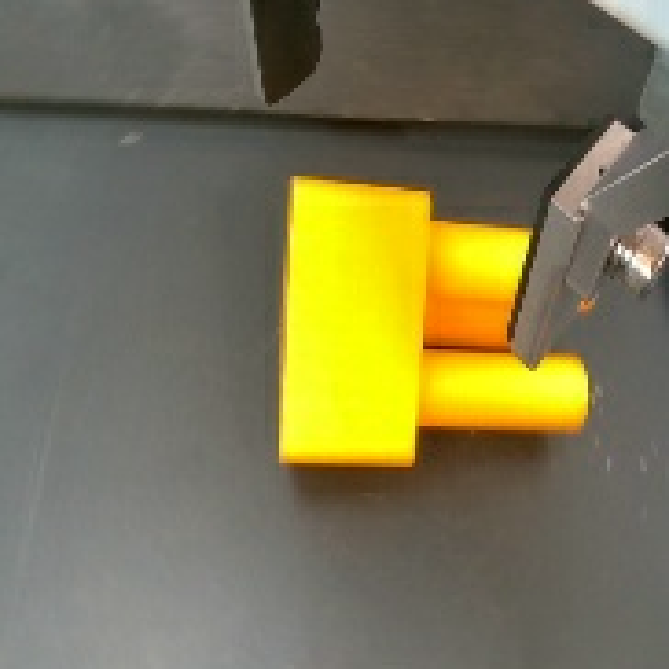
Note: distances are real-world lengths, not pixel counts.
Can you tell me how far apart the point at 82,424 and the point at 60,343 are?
0.094 feet

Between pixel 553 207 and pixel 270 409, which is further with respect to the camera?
pixel 270 409

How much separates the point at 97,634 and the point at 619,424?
0.18 metres

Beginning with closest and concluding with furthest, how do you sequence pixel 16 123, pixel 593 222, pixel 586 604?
pixel 593 222, pixel 586 604, pixel 16 123

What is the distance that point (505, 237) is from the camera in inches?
7.03

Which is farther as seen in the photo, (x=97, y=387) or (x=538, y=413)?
(x=97, y=387)

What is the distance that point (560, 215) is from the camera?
108mm

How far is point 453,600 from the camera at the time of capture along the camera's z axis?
0.18m

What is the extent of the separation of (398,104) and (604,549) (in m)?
0.17

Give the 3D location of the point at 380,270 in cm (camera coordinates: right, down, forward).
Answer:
(1.3, -1.4, 16.4)

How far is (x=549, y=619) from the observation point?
0.18 metres

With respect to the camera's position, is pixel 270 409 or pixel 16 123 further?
pixel 16 123

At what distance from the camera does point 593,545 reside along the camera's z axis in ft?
0.62

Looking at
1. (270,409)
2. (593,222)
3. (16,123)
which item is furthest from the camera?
(16,123)

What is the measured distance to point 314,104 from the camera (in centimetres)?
26.4

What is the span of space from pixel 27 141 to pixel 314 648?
0.21 meters

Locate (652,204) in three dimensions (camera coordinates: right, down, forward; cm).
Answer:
(5.5, -1.7, 9.5)

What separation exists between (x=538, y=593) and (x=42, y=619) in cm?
15.0

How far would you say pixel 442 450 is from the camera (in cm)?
20.2

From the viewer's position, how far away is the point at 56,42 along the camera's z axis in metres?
0.26

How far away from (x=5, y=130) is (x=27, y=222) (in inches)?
1.85

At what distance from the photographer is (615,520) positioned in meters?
0.19

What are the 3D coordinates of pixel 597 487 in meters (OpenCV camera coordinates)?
(0.092, 0.040, 0.198)
